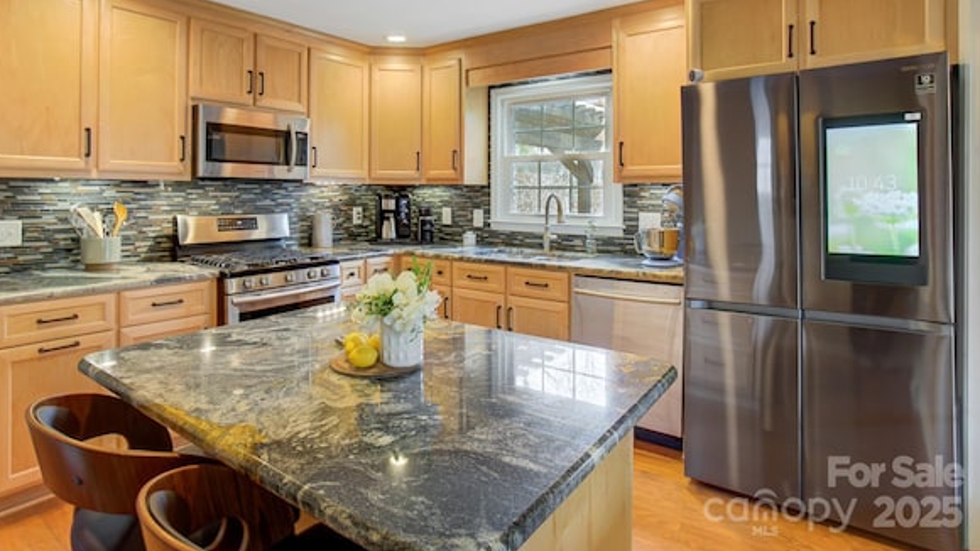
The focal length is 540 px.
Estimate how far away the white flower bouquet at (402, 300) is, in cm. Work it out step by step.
Edge pixels: (354, 298), (442, 298)
Physical size parallel to the image plane ≈ 21.6 cm
Size in the image = 442 - 354 = 88 px
Depth = focal length * physical size / size in the image = 540 * 21.6 / 88 = 132.5 cm
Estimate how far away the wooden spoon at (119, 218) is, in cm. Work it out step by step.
Edge pixels: (117, 201), (116, 236)
Physical size parallel to the image plane ≈ 18.5 cm
Size in the image = sqrt((117 - 116)^2 + (236 - 201)^2) = 35 px
Depth = focal length * physical size / size in the image = 540 * 18.5 / 35 = 285.4 cm
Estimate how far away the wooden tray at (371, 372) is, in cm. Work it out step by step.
Edge pixels: (330, 360), (418, 371)
Physical size parallel to the image plane ≈ 22.6 cm
Size in the image = sqrt((418 - 330)^2 + (371 - 360)^2) = 89 px
Depth = focal length * physical size / size in the image = 540 * 22.6 / 89 = 137.1 cm
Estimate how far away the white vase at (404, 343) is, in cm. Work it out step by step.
Edge pixels: (380, 345), (424, 345)
Physical size parallel to the image plane ≈ 11.3 cm
Size in the image = 424 - 380 = 44 px
Depth = focal length * physical size / size in the image = 540 * 11.3 / 44 = 138.7 cm
